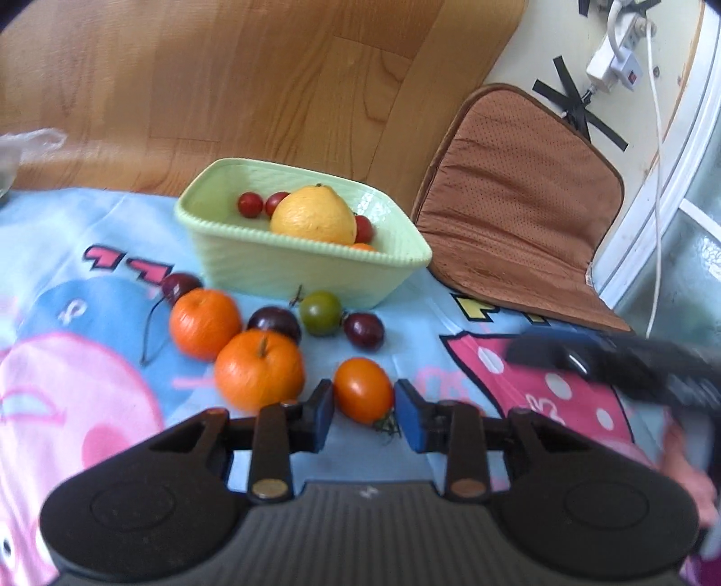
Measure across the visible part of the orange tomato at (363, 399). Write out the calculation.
Real size ≈ 3.1 cm
Opposite edges: (363, 357), (363, 425)
Size in the image = 425 - 357 = 68 px
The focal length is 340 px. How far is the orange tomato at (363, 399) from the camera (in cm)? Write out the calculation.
Distance from the camera = focal length * real size / size in the image = 340 * 3.1 / 68 = 15.5 cm
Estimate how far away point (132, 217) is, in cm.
23.1
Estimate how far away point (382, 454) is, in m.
0.152
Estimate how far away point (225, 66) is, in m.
0.247
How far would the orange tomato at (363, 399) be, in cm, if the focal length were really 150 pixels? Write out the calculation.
Distance from the camera = focal length * real size / size in the image = 150 * 3.1 / 68 = 6.8 cm
